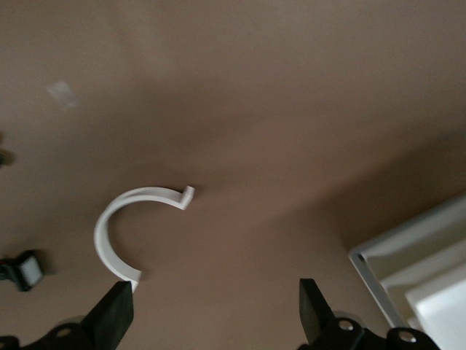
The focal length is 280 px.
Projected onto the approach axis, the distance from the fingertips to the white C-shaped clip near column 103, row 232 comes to 23.7 centimetres.
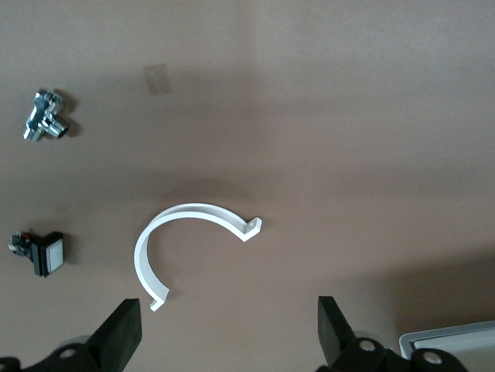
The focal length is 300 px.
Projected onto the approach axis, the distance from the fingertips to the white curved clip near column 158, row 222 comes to 19.1 centimetres.
